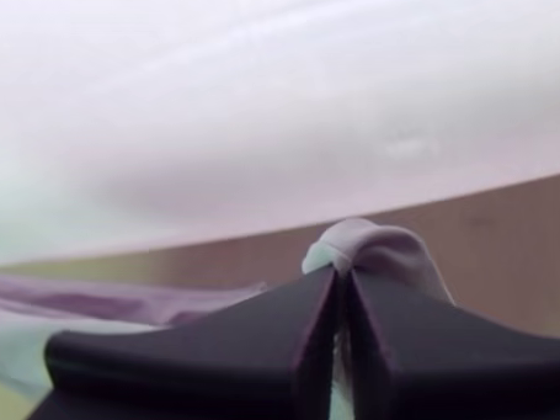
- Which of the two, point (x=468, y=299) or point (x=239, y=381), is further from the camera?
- Point (x=468, y=299)
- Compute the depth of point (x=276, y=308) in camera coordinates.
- 0.071 m
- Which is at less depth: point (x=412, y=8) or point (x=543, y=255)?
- Point (x=412, y=8)
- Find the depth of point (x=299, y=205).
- 0.515 m
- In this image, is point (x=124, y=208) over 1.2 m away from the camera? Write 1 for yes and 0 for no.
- 0
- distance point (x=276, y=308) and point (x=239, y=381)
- 0.031 m
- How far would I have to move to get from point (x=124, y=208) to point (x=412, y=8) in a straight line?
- 0.429 m
